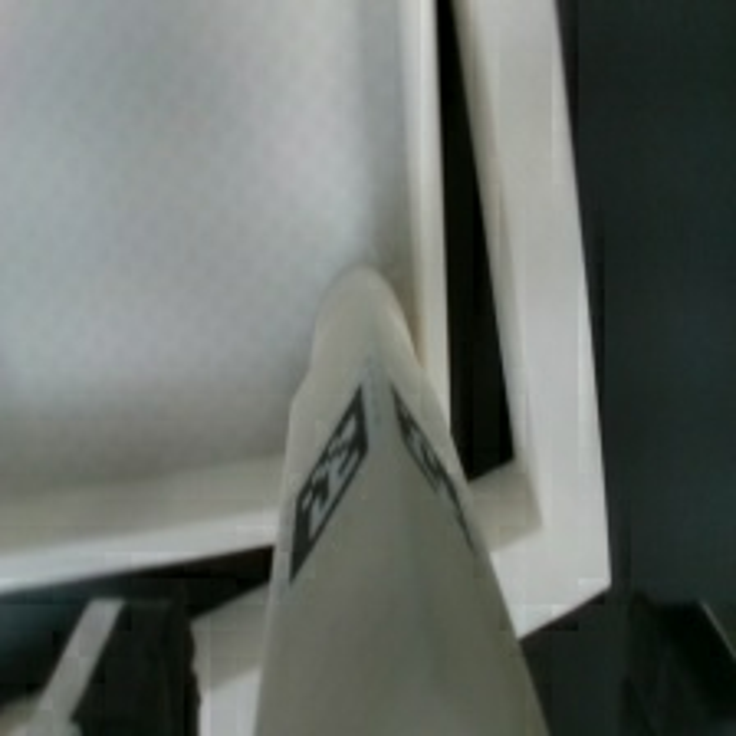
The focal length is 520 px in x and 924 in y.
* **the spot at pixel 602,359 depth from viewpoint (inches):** 7.5
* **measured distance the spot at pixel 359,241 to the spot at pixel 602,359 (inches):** 3.6
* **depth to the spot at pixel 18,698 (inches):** 7.9
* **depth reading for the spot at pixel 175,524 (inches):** 7.0
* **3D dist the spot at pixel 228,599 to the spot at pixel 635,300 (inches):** 6.4
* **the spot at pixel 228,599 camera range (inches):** 7.8
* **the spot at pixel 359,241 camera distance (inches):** 6.9
